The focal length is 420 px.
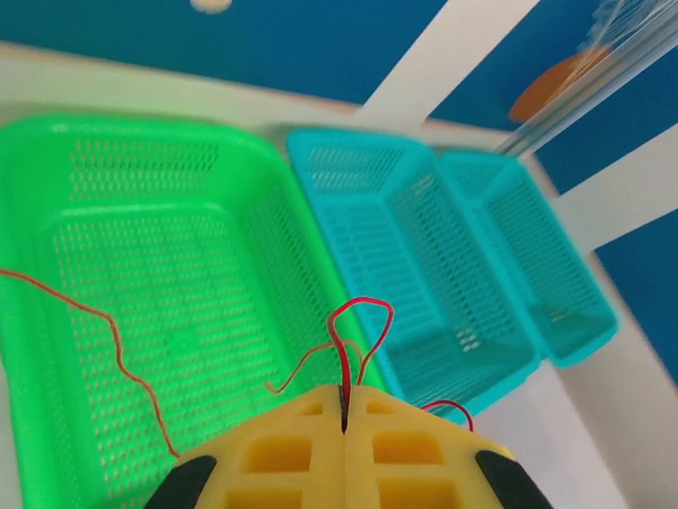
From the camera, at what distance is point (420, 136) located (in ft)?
2.11

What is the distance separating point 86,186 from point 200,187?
0.11m

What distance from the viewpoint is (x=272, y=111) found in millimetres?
472

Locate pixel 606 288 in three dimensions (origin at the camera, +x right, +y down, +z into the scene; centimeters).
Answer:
(45.2, 5.9, 69.9)

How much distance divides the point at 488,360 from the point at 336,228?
0.26m

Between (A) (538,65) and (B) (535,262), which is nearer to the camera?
(A) (538,65)

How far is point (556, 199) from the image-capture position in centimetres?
75.2

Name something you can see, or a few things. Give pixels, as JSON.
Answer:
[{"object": "red cable", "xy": [344, 370]}]

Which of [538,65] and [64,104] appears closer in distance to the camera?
[64,104]

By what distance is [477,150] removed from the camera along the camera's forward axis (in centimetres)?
70.6

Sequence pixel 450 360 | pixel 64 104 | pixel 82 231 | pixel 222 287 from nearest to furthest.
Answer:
pixel 64 104 < pixel 82 231 < pixel 222 287 < pixel 450 360

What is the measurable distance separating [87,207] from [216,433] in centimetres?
24.5

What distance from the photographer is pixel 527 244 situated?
2.538ft

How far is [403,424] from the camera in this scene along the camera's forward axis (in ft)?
0.24

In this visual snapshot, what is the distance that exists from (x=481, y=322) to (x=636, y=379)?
1.088 ft

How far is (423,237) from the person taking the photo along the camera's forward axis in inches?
24.44

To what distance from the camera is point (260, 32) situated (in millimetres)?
372

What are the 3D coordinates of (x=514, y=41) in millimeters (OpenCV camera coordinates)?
(221, -267, 521)
